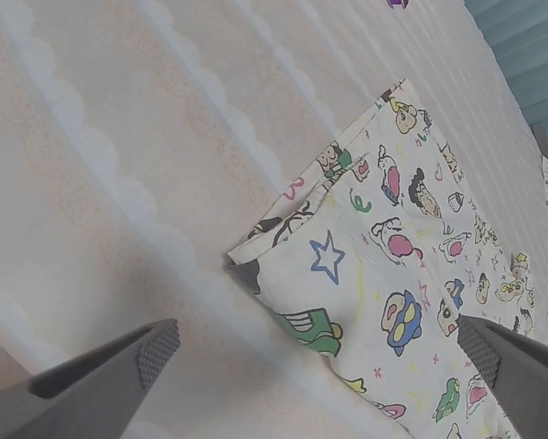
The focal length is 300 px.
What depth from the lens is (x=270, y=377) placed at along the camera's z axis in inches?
6.25

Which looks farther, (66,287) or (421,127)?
(421,127)

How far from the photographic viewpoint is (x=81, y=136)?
12.5 centimetres

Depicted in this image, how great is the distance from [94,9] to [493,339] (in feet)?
0.76

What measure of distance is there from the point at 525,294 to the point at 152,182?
0.65m

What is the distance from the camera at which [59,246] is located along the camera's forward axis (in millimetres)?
116

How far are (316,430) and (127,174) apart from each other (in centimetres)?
18.2

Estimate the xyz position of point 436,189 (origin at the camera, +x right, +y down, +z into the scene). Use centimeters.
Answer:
(18.3, -3.1, 30.5)

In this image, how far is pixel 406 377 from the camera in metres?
0.19

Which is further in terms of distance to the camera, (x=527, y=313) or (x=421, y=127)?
(x=527, y=313)

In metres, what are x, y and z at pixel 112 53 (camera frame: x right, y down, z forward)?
(-0.089, -0.085, 0.136)

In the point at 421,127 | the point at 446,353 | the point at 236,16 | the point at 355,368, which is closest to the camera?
the point at 355,368

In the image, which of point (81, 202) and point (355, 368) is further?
point (355, 368)

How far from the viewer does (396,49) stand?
32.7cm

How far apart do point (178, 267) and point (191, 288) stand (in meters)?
0.01

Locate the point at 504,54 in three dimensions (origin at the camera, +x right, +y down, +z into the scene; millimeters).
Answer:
(1139, -802, 1063)

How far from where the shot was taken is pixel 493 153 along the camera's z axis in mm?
494

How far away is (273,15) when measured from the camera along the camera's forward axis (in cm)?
21.1

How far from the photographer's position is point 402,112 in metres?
0.29

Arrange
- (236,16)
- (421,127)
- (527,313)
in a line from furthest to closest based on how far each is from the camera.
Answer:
(527,313) → (421,127) → (236,16)

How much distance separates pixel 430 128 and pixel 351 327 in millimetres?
256

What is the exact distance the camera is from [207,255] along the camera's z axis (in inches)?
5.97

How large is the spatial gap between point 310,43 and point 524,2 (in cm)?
149.3
